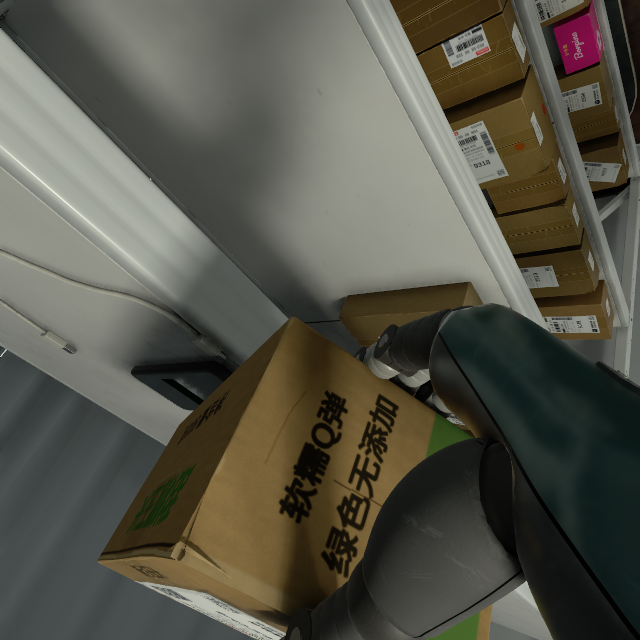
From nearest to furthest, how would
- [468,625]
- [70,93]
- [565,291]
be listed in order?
[468,625]
[70,93]
[565,291]

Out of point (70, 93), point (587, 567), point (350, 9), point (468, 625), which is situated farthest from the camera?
point (70, 93)

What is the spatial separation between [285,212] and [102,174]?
1.663 ft

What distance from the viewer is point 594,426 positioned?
0.255ft

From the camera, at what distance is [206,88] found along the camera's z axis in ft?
1.992

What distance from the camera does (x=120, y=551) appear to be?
0.217 m

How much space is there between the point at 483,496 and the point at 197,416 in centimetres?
20.0

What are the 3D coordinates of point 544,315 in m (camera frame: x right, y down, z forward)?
(0.630, -0.013, 1.311)

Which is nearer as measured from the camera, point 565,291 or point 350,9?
point 350,9

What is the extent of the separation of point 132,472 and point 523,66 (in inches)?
39.90

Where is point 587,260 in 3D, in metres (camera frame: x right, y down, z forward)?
(0.648, -0.144, 1.132)

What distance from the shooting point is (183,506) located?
15.5 centimetres

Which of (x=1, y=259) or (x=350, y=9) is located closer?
(x=1, y=259)

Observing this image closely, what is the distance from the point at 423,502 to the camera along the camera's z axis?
0.096 m

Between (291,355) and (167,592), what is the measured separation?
14.9cm

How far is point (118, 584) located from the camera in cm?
80.2

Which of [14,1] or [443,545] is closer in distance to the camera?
[443,545]

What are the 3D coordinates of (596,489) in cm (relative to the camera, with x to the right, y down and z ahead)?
(4.2, 2.6, 7.0)

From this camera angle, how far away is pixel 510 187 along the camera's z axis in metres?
1.047

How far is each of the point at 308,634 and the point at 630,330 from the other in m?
1.522

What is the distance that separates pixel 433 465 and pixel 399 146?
20.86 inches

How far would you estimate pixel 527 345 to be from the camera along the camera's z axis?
4.24 inches

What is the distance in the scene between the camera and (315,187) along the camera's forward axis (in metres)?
0.677
